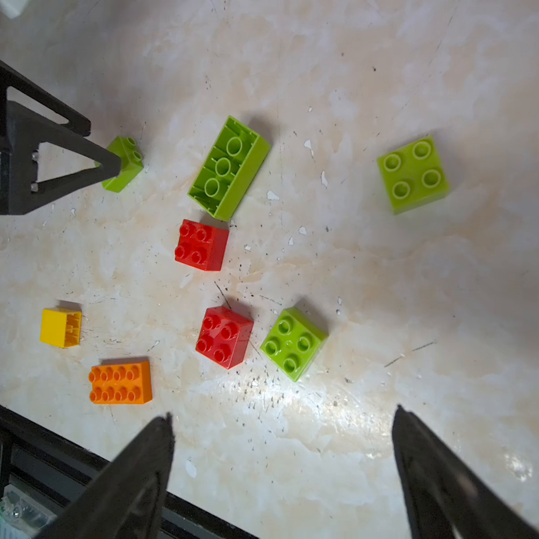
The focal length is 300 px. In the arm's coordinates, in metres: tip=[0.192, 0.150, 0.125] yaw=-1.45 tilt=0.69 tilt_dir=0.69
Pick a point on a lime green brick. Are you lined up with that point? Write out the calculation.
Lime green brick: at (294, 339)
Where the gripper would land, going straight down: (355, 359)
Error right in the picture ≈ -0.035 m
Error up in the picture ≈ 0.012 m
Picture right, in the arm's axes = (cos(yaw), sin(yaw)) = (cos(-1.45), sin(-1.45)) = (0.121, -0.993)
Picture up, in the arm's axes = (-sin(yaw), cos(yaw)) = (0.993, 0.121)
Move = error right × picture right + error up × picture up = -0.035 × (0.121, -0.993) + 0.012 × (0.993, 0.121) = (0.008, 0.036) m
Target = tip + move = (0.192, 0.150) + (0.008, 0.036) = (0.200, 0.186) m
Distance to move = √(0.008² + 0.036²) = 0.037 m
Lined up (within 0.02 m)? 0.037 ≥ 0.02, so no
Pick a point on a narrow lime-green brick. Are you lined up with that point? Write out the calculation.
Narrow lime-green brick: at (240, 148)
Where the gripper would land, going straight down: (355, 359)
Error right in the picture ≈ -0.081 m
Error up in the picture ≈ 0.142 m
Picture right, in the arm's axes = (cos(yaw), sin(yaw)) = (cos(-1.45), sin(-1.45)) = (0.121, -0.993)
Picture up, in the arm's axes = (-sin(yaw), cos(yaw)) = (0.993, 0.121)
Move = error right × picture right + error up × picture up = -0.081 × (0.121, -0.993) + 0.142 × (0.993, 0.121) = (0.131, 0.098) m
Target = tip + move = (0.192, 0.150) + (0.131, 0.098) = (0.323, 0.248) m
Distance to move = √(0.131² + 0.098²) = 0.164 m
Lined up (within 0.02 m)? 0.164 ≥ 0.02, so no
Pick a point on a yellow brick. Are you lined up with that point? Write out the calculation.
Yellow brick: at (60, 320)
Where the gripper would land, going straight down: (355, 359)
Error right in the picture ≈ -0.282 m
Error up in the picture ≈ 0.013 m
Picture right, in the arm's axes = (cos(yaw), sin(yaw)) = (cos(-1.45), sin(-1.45)) = (0.121, -0.993)
Picture up, in the arm's axes = (-sin(yaw), cos(yaw)) = (0.993, 0.121)
Move = error right × picture right + error up × picture up = -0.282 × (0.121, -0.993) + 0.013 × (0.993, 0.121) = (-0.021, 0.282) m
Target = tip + move = (0.192, 0.150) + (-0.021, 0.282) = (0.171, 0.432) m
Distance to move = √((-0.021)² + 0.282²) = 0.283 m
Lined up (within 0.02 m)? 0.283 ≥ 0.02, so no
